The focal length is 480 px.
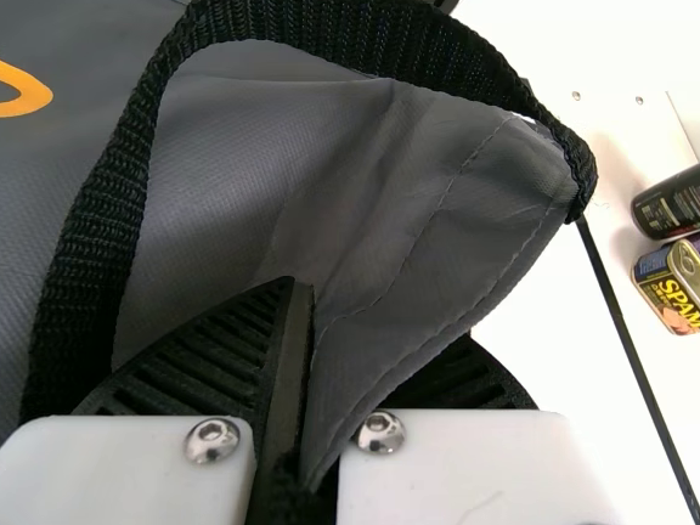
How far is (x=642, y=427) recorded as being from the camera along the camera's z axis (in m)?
0.440

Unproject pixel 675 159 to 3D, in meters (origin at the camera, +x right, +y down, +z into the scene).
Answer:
(0.443, -0.140, 0.629)

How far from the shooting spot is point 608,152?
0.567 m

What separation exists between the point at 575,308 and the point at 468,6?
296 millimetres

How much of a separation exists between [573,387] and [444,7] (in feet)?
1.152

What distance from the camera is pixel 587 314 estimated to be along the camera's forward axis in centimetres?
45.8

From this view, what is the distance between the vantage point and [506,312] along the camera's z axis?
416mm

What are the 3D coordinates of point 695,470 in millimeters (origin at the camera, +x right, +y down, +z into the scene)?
(331, 199, 451)

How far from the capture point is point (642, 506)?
0.409m

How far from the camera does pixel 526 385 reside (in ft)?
1.310

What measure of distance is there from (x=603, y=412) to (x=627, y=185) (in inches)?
11.27

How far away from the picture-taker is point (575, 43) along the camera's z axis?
0.502m

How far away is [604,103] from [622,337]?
1.028 ft

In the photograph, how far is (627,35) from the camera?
0.514 m

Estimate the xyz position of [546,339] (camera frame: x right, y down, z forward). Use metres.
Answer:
(0.177, 0.069, 0.426)

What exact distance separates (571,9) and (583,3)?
0.037 ft

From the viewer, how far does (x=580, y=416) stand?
412mm
